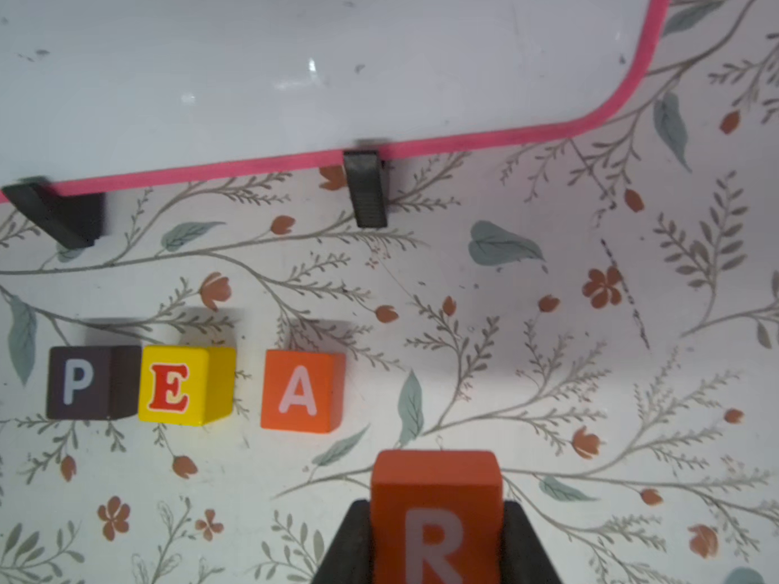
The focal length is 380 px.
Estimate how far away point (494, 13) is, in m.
0.117
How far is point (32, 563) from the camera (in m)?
0.173
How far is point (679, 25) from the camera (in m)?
0.165
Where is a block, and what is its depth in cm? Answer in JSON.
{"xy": [435, 492], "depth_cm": 8.0}
